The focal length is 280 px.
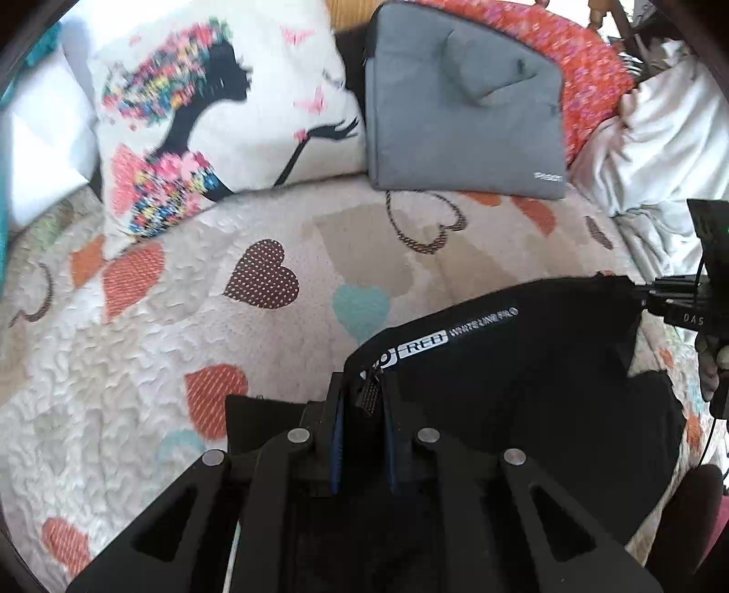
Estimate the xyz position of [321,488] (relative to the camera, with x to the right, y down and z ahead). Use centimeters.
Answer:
(-1.1, 4.9, 6.5)

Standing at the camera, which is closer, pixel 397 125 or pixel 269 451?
pixel 269 451

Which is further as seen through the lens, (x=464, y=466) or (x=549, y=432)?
(x=549, y=432)

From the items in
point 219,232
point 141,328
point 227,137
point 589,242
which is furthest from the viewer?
point 589,242

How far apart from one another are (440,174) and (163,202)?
1.138 ft

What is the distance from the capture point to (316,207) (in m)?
0.31

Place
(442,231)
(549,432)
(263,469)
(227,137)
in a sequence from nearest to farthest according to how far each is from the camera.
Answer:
(263,469) → (549,432) → (227,137) → (442,231)

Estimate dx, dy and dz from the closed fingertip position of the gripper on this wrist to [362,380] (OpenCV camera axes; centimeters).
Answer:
(0.0, 0.1, 0.5)

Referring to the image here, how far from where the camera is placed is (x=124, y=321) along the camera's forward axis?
0.674 ft

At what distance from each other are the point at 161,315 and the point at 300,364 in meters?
0.15

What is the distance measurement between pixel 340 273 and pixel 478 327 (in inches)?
5.91

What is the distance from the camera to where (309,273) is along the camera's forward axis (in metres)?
0.26

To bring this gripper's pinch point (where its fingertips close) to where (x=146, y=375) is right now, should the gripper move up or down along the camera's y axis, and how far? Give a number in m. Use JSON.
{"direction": "down", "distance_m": 0.024}

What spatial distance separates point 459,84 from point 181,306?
1.401 ft

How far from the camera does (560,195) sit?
1.279 ft

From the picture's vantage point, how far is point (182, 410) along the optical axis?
0.18 metres

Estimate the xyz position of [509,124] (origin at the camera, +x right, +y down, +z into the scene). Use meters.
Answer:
(0.224, -0.280, 0.319)

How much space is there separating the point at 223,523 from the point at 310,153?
1.081ft

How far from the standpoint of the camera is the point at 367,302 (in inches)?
9.99

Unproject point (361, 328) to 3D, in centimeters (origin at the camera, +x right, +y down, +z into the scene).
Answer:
(-0.1, 1.8, 23.9)

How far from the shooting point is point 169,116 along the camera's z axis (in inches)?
7.54

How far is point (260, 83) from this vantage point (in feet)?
0.70

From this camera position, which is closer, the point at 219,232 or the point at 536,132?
the point at 219,232

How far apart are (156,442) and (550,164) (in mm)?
638

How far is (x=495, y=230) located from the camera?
321mm

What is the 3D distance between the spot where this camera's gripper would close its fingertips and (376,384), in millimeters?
8

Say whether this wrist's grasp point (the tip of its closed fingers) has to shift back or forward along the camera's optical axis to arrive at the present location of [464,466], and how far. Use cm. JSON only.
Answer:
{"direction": "back", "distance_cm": 6.7}
